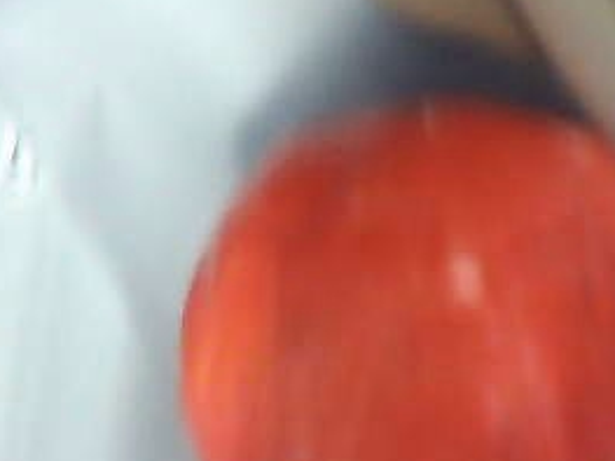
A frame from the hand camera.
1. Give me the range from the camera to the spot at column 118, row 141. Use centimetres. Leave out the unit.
23.0
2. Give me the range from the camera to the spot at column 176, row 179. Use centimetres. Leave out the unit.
22.5
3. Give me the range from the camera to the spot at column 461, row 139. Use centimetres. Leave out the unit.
14.0
